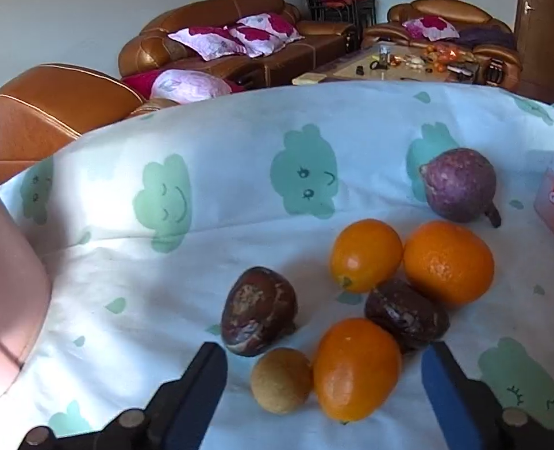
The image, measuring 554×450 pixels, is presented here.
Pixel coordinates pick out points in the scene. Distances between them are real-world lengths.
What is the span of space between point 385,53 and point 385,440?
194.4 cm

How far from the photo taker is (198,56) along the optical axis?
2065 mm

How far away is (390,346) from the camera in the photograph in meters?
0.123

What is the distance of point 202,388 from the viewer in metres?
0.091

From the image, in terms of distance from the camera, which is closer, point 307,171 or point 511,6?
point 307,171

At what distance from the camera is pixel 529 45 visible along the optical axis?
2.937 meters

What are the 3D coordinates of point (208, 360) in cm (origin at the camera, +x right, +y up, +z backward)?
(-2.2, -4.0, -9.9)

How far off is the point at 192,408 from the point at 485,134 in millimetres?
258

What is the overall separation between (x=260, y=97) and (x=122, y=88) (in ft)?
3.017

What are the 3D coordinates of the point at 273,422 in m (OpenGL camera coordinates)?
(-0.003, -0.080, -0.127)

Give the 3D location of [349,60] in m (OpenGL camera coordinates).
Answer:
(0.384, 0.947, -1.821)

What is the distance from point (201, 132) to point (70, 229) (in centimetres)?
12.2

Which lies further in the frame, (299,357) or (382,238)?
(382,238)

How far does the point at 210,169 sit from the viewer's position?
8.95 inches

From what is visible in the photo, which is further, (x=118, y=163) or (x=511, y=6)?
(x=511, y=6)

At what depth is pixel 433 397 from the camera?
3.55 inches

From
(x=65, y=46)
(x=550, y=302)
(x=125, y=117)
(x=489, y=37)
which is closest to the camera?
(x=550, y=302)

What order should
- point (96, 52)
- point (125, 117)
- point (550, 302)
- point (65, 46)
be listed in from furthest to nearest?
point (96, 52) → point (65, 46) → point (125, 117) → point (550, 302)

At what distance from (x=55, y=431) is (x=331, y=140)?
0.235m

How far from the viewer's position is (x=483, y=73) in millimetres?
2601

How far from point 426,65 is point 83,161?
1970mm

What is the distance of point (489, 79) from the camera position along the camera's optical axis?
2.598 meters

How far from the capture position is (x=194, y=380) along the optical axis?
89 millimetres
